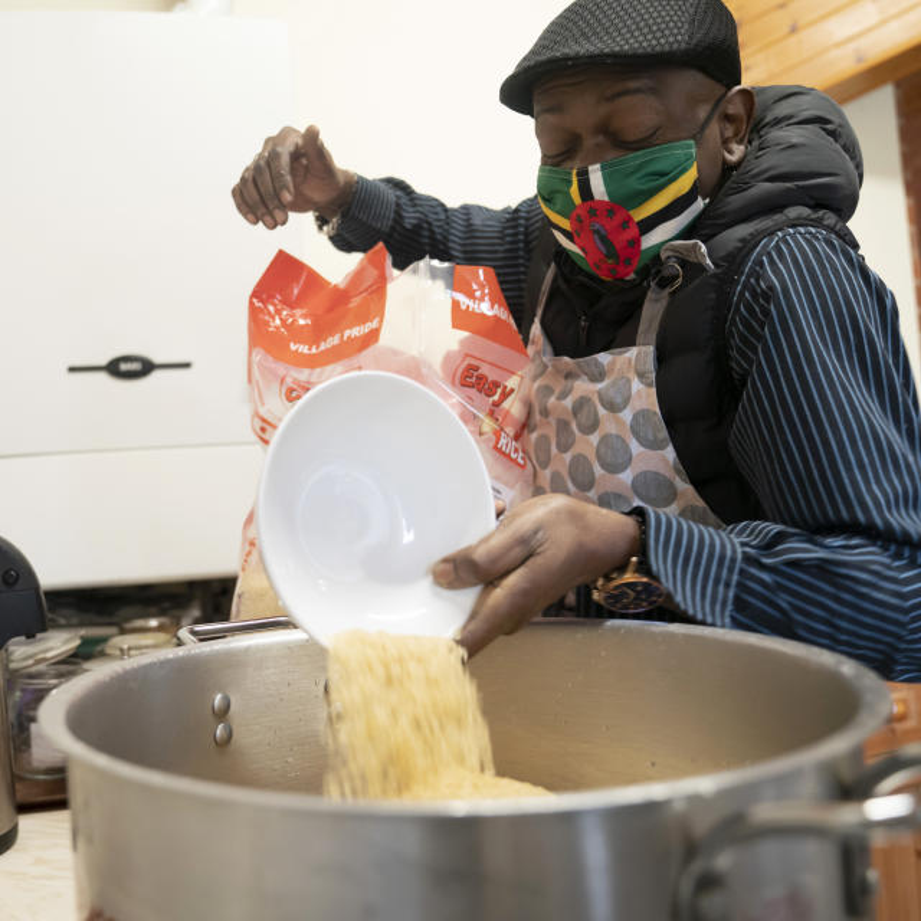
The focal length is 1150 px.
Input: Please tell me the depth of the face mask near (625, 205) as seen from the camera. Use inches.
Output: 37.9 in
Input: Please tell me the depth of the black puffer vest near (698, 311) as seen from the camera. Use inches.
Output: 36.5 in
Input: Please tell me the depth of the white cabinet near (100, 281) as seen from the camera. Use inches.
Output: 57.7 in
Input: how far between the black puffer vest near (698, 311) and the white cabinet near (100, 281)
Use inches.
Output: 31.3 in
